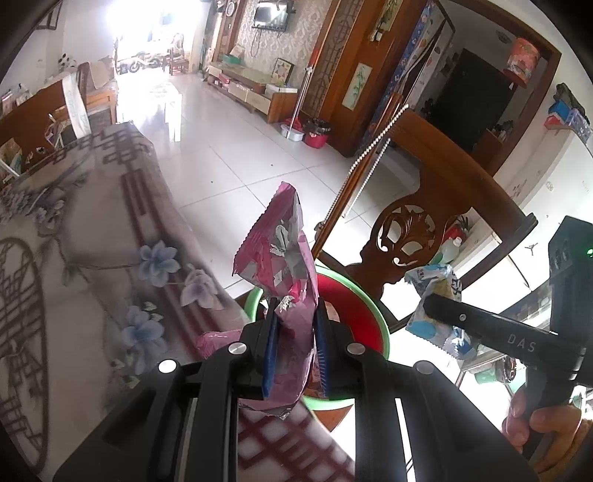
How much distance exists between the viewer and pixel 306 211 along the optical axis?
4.837 feet

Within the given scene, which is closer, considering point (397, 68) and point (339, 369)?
point (339, 369)

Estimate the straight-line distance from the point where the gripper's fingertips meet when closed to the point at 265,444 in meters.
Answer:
0.157

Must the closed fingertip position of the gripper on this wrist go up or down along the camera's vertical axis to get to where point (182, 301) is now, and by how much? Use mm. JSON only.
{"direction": "down", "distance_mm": 22}

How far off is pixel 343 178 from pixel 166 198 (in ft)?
5.684

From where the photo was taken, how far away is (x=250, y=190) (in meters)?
1.452

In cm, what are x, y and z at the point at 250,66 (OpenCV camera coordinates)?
(-65.0, -257.6, 237.8)

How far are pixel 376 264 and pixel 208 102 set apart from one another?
9.294 ft

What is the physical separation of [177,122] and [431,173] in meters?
1.928

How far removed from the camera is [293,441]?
0.542 feet

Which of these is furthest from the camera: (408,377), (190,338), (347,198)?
(347,198)

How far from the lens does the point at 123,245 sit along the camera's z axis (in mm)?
236

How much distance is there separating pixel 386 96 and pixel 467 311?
2204mm

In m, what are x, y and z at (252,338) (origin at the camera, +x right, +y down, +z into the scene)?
(-0.018, 0.036, 0.087)

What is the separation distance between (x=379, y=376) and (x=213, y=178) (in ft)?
5.198

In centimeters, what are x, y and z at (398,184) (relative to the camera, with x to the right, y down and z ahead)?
(103.5, -66.4, 209.8)

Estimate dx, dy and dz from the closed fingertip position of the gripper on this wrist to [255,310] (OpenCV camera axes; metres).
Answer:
(-0.055, 0.047, 0.171)

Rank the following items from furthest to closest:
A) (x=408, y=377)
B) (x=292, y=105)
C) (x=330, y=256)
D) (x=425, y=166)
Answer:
(x=292, y=105), (x=330, y=256), (x=425, y=166), (x=408, y=377)

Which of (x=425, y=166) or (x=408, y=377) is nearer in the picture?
(x=408, y=377)

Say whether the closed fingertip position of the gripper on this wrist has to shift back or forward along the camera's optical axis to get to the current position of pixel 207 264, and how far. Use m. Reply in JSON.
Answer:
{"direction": "forward", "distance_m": 0.149}

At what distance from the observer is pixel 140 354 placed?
0.176m

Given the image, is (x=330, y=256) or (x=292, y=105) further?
(x=292, y=105)

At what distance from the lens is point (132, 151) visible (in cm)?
34.3

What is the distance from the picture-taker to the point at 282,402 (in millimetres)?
100

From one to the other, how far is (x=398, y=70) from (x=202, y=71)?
3.415 meters

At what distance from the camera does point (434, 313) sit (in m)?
0.149

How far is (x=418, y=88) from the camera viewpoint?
1906 mm
